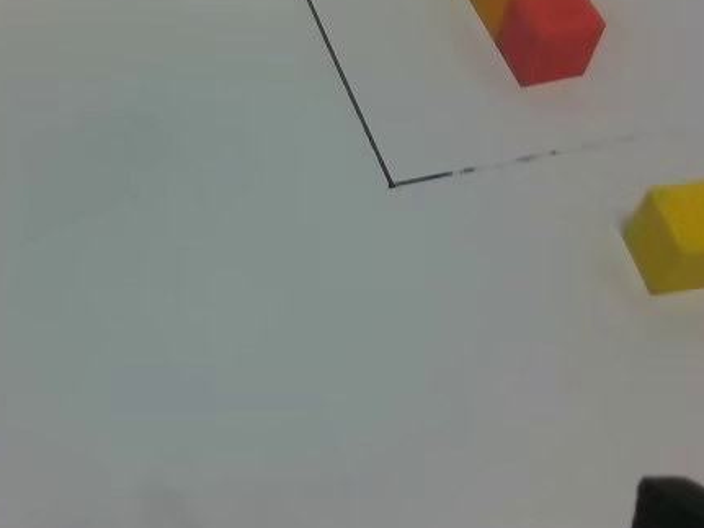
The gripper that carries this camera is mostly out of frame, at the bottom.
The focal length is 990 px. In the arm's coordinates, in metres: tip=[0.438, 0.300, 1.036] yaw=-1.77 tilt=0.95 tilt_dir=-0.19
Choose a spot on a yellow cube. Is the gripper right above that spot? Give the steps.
Yellow cube: pixel (681, 234)
Where the gripper would land: below the image
Gap right in the image ≈ 0.213 m
Gap up in the image ≈ 0.220 m
Image right, in the arm's axes = (cos(yaw), sin(yaw)) = (cos(-1.77), sin(-1.77)) = (-0.198, -0.980)
Image up, in the arm's axes = (-sin(yaw), cos(yaw)) = (0.980, -0.198)
Move = gap right * image right + gap up * image up = 0.213 * (-0.198, -0.980) + 0.220 * (0.980, -0.198) = (0.173, -0.252) m
Target = tip + move = (0.438, 0.300) + (0.173, -0.252) = (0.611, 0.048) m
Length of the move = sqrt(0.173^2 + (-0.252)^2) = 0.306 m
Lined up (within 0.02 m)? 0.306 >= 0.02, so no
